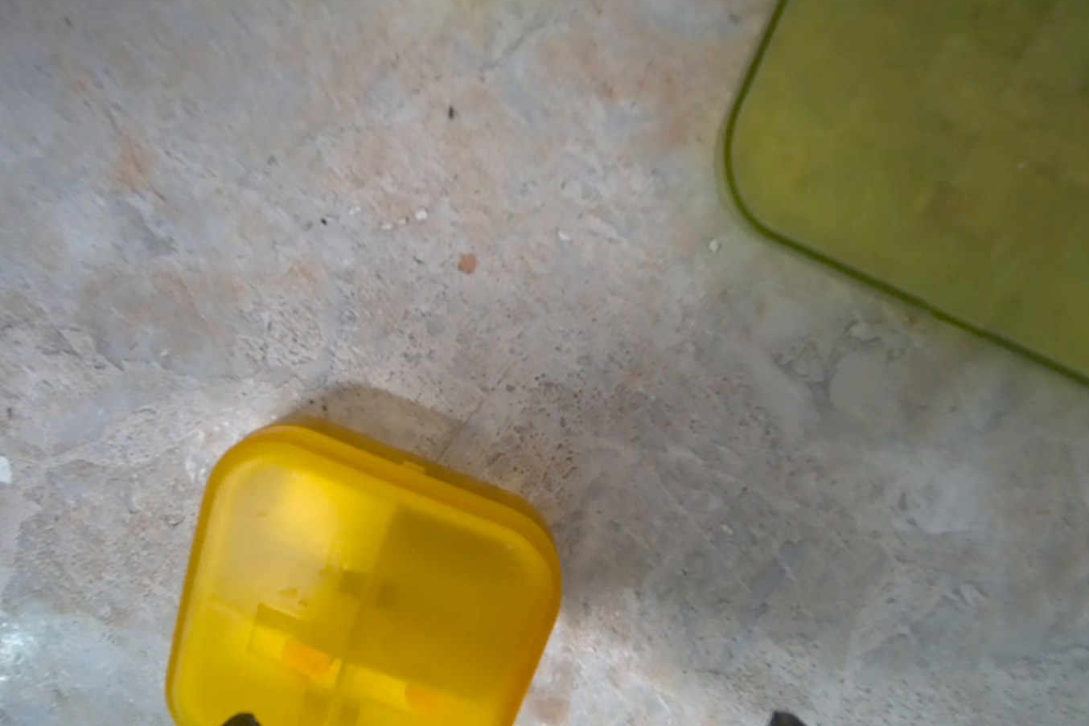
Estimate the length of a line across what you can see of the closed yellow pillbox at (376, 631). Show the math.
Real size ≈ 7.1 cm
Edges: (190, 560), (527, 690)
Size in pixels = √((527 − 190)² + (690 − 560)²) = 361 px
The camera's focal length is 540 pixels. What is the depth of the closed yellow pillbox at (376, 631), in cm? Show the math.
Depth = focal length × real size / size in pixels = 540 × 7.1 / 361 = 10.6 cm
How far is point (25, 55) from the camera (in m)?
0.105
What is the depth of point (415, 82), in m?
0.101
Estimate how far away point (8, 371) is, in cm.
12.0
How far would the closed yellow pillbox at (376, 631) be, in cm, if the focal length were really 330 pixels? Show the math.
Depth = focal length × real size / size in pixels = 330 × 7.1 / 361 = 6.5 cm
